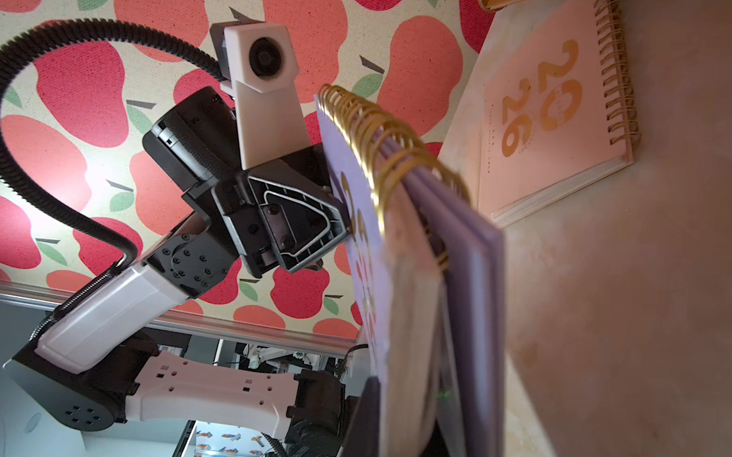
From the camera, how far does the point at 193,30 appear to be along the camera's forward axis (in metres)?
0.495

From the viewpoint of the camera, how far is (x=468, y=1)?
464mm

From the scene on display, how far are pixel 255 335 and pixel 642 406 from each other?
0.833m

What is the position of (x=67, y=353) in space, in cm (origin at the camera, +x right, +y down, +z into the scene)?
(-29.6, 11.5, 33.9)

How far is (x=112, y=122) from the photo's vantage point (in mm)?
572

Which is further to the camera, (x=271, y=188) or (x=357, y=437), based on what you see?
(x=271, y=188)

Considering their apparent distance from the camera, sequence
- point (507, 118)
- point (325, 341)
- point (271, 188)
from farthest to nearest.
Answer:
point (325, 341) → point (507, 118) → point (271, 188)

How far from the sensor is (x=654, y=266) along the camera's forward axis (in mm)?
150

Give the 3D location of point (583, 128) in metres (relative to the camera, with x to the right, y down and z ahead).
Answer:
(0.146, -0.063, 0.198)

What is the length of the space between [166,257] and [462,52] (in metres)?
0.495

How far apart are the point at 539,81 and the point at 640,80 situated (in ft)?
0.268

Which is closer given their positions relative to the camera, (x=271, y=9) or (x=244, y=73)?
(x=244, y=73)

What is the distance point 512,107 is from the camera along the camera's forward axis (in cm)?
28.5

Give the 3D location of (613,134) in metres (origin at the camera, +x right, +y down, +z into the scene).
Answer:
(0.150, -0.053, 0.177)

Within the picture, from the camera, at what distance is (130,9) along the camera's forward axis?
0.483 metres

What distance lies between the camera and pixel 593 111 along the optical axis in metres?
0.193

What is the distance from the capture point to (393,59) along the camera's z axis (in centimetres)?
51.0

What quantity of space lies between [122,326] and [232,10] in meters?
0.428

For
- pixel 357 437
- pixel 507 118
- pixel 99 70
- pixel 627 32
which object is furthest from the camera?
pixel 99 70

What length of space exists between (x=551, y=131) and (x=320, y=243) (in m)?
0.188

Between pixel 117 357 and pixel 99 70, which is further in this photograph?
pixel 99 70

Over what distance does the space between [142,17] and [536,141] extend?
581mm

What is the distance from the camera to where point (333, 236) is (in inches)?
6.71
